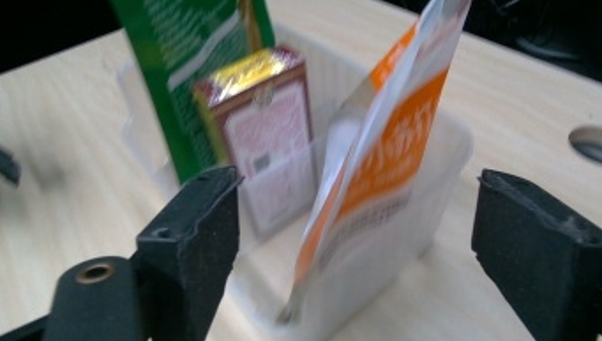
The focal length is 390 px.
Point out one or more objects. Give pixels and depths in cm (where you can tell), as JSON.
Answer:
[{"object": "pouch", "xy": [387, 145]}, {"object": "box", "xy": [267, 138], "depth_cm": 22.6}]

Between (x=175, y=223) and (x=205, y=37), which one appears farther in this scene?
(x=205, y=37)

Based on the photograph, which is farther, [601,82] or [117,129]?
[601,82]

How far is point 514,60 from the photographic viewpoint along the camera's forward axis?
396 mm

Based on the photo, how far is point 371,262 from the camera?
20.4 centimetres

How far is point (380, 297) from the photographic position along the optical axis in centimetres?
24.1

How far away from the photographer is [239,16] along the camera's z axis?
25.0 cm

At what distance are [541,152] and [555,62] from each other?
150.6 centimetres

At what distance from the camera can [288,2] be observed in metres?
0.56

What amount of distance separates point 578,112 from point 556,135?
0.135ft

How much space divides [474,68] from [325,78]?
199 mm

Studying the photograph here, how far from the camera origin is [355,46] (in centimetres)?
45.5

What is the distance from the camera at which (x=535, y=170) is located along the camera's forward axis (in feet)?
0.96

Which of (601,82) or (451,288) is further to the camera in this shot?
(601,82)

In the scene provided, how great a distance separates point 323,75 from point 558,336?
24.6 centimetres

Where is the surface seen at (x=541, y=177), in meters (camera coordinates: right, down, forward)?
(0.186, 0.005, 0.287)

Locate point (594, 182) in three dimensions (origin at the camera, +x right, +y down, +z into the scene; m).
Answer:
(0.221, 0.009, 0.277)

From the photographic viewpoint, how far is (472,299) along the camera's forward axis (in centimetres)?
23.1
